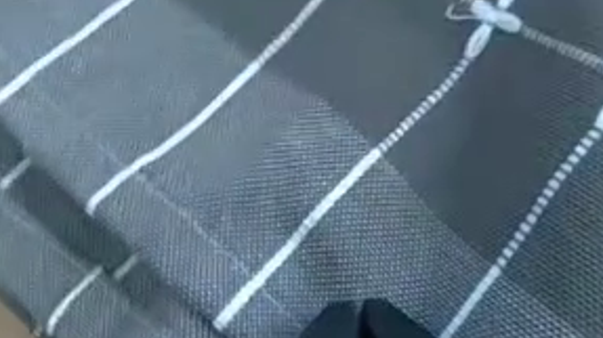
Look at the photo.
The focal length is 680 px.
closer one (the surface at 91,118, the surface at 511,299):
The surface at 511,299.
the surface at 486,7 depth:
12.1 centimetres.
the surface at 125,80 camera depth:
12.9 centimetres.
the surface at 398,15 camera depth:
12.5 centimetres.
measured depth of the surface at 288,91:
12.5 centimetres.
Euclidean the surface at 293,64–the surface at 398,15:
2.1 centimetres.
